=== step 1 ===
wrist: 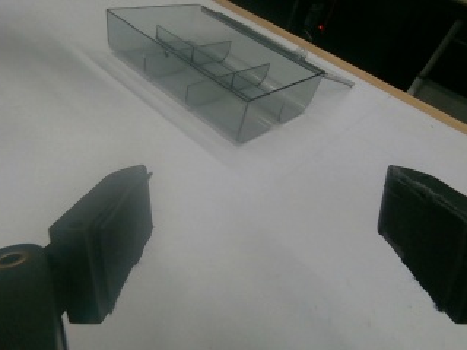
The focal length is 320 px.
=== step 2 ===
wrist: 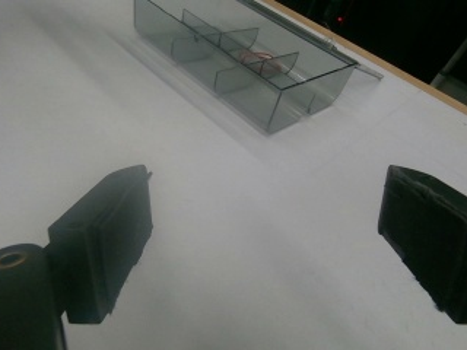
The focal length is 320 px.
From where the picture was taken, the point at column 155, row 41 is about 12 inches away.
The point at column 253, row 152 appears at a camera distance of 9 inches.
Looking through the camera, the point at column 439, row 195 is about 3 inches away.
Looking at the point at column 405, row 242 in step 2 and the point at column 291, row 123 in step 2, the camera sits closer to the point at column 405, row 242 in step 2.
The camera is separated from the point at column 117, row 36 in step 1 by 12 inches.
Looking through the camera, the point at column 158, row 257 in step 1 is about 7 inches away.
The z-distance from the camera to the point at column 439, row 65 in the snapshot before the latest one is 58 inches.
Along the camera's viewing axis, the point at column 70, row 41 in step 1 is 13 inches out.
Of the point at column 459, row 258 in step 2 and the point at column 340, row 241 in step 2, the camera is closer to the point at column 459, row 258 in step 2.
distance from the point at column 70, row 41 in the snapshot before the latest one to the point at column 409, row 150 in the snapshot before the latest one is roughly 14 inches
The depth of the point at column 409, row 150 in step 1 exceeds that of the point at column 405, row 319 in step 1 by 6 inches.
